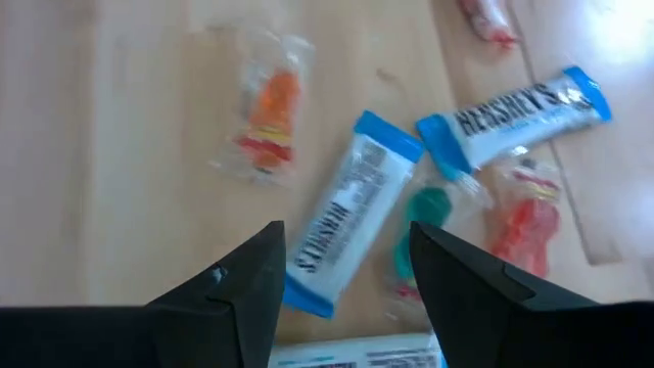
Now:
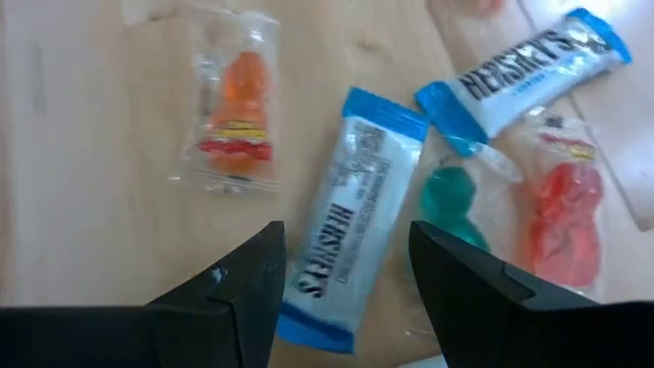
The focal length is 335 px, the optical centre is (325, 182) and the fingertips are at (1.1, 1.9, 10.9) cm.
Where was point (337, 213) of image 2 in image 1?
[336, 210]
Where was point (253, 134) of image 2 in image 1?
[280, 138]
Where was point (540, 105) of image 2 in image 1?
[522, 147]
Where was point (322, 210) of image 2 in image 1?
[324, 205]
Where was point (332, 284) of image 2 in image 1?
[324, 265]
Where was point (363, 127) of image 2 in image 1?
[369, 145]
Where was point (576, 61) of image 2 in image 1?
[559, 114]
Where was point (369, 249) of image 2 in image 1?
[357, 242]
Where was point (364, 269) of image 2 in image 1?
[351, 257]
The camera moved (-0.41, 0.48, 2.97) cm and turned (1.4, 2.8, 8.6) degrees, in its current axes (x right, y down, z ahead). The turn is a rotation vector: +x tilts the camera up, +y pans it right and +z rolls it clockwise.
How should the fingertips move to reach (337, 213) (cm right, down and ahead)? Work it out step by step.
Same point in image 1: (336, 210)
Lens distortion: small
Without the rotation = (336, 210) rotated by (-1.4, -2.8, -8.6) degrees = (324, 217)
Shift in x = 324 - 337 = -13 px
Pixels from centre = 324 - 325 = -1 px
Depth = (focal length * move right - pixels from centre * move ahead) / shift = (335 * (-0.41) - (-1) * 2.97) / (-13) = (-137.35 - (-2.97)) / (-13) = -134.38 / (-13) = 10.3 cm
Right of the camera = (x - centre x) * depth / focal length = (337 - 325) * 10.3 / 335 = 0.4 cm
Down from the camera = (y - centre y) * depth / focal length = (213 - 182) * 10.3 / 335 = 1.0 cm
Offset = (right, down, depth) - fingertips = (0.4, 1.0, 10.3) - (1.1, 1.9, 10.9) = (-0.7, -0.9, -0.6) cm
Between the fingers? maybe
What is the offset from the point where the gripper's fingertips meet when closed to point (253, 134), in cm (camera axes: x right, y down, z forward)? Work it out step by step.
Same point in image 1: (280, 138)
Lens distortion: small
Without the rotation = (280, 138) rotated by (-1.4, -2.8, -8.6) degrees = (258, 154)
Shift in y = 154 - 134 = 20 px
Pixels from centre = 154 - 182 = -28 px
Depth = (focal length * move down - pixels from centre * move ahead) / shift = (335 * 0.48 - (-28) * 2.97) / 20 = (160.8 - (-83.16)) / 20 = 243.96 / 20 = 12.2 cm
Right of the camera = (x - centre x) * depth / focal length = (253 - 325) * 12.2 / 335 = -2.6 cm
Down from the camera = (y - centre y) * depth / focal length = (134 - 182) * 12.2 / 335 = -1.7 cm
Offset = (right, down, depth) - fingertips = (-2.6, -1.7, 12.2) - (1.1, 1.9, 10.9) = (-3.7, -3.6, 1.3) cm
Between the fingers? no
